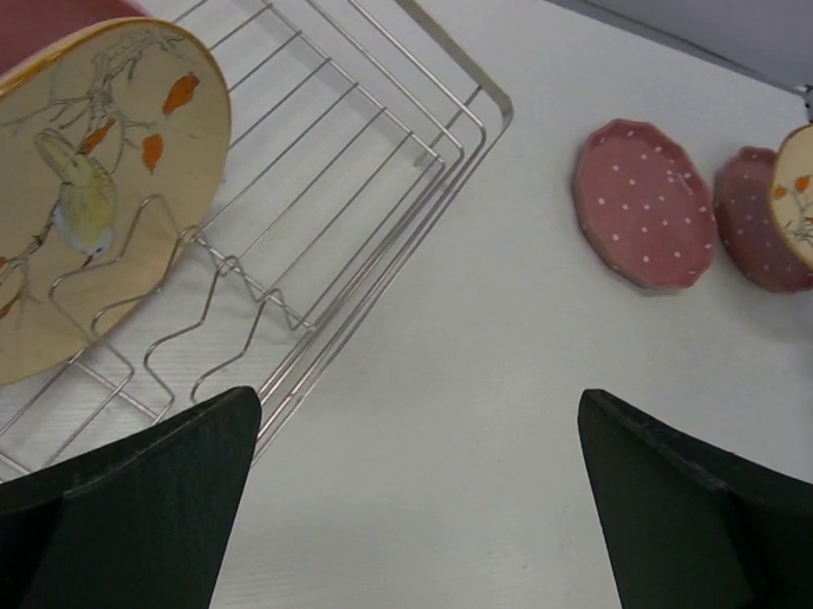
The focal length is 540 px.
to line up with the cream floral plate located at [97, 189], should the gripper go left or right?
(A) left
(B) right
A
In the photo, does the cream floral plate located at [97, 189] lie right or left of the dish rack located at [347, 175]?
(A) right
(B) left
B
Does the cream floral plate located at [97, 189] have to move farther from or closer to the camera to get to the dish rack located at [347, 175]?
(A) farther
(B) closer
A
